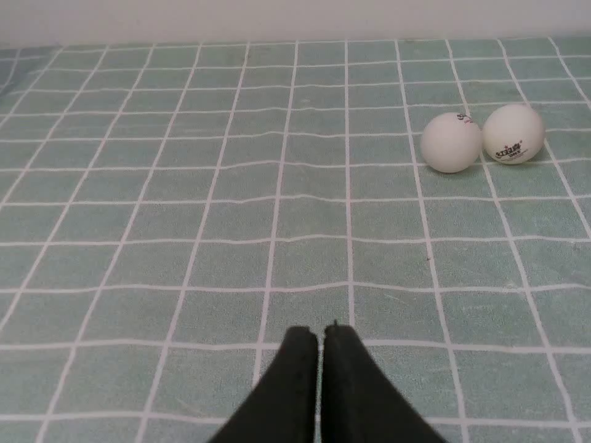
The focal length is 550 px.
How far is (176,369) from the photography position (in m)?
0.280

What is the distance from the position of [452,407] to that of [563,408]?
50 mm

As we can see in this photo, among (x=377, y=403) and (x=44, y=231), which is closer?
(x=377, y=403)

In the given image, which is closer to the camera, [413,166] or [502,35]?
[413,166]

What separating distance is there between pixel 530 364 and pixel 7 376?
259 millimetres

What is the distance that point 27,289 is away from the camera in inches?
12.82

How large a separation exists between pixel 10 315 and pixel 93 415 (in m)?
0.089

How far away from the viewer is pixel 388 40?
558 millimetres

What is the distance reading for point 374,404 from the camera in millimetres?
83

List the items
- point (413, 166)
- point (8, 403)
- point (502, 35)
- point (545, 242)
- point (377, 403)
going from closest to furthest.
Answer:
point (377, 403) → point (8, 403) → point (545, 242) → point (413, 166) → point (502, 35)

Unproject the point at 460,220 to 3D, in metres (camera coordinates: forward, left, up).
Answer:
(0.353, -0.105, 0.001)

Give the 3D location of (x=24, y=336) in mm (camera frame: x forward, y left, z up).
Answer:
(299, 144, -61)

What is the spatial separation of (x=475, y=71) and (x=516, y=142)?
0.152 metres

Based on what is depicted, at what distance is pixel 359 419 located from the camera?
0.079 metres

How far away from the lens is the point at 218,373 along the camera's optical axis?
0.908ft

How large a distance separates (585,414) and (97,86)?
18.18 inches

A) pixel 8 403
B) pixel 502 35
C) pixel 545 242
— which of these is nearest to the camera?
pixel 8 403

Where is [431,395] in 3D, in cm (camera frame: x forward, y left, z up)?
(26.0, -6.4, -8.2)

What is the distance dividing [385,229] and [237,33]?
1.035ft

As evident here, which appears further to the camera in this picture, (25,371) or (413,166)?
(413,166)

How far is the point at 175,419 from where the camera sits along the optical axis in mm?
259

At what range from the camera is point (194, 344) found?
291mm

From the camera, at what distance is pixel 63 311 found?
312 mm
